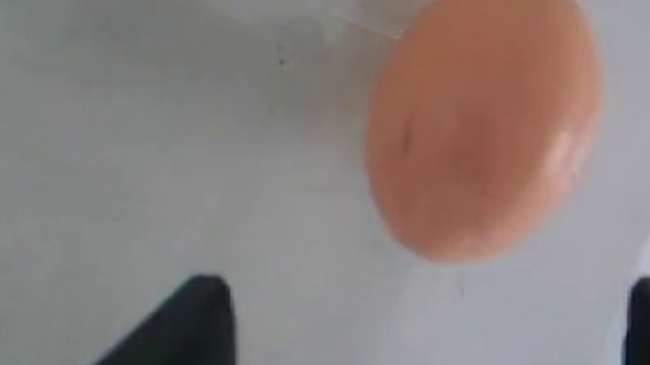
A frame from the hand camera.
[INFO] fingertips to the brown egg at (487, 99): 5.1 cm
